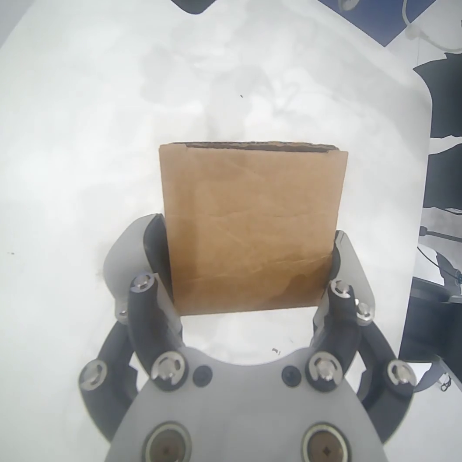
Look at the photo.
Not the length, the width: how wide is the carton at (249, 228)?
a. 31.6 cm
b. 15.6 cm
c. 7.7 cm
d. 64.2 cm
c
